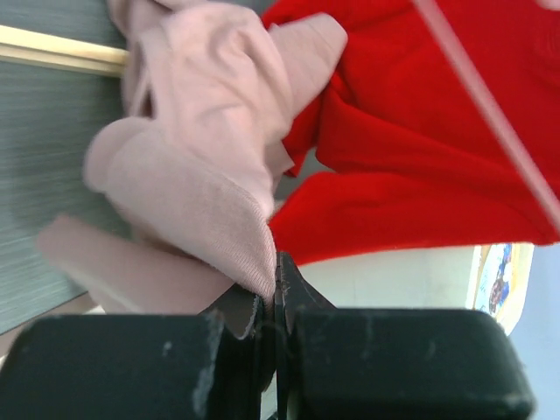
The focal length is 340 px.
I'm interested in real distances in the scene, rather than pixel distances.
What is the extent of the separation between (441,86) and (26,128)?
0.399 m

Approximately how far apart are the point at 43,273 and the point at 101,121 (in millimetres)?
151

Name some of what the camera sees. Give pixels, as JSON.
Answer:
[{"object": "t-shirt", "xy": [201, 157]}]

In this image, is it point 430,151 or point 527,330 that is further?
point 527,330

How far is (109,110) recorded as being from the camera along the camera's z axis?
1.111 feet

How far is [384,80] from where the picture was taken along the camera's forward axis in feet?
1.311

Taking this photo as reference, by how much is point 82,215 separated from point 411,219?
1.002 feet

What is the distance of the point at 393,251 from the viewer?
33.0 cm

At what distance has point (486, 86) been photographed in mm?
332

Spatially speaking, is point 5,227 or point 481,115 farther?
point 481,115

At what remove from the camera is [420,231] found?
301mm

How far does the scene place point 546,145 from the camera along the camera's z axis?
276 millimetres

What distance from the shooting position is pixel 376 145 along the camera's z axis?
1.191 feet

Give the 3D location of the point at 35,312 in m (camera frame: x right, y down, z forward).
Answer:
(-0.214, 0.088, 0.296)

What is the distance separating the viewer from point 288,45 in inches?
15.27

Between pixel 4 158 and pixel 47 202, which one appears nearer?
pixel 4 158

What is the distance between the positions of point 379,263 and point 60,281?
0.301m

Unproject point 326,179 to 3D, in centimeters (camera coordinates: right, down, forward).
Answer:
(4.7, -3.3, 35.5)
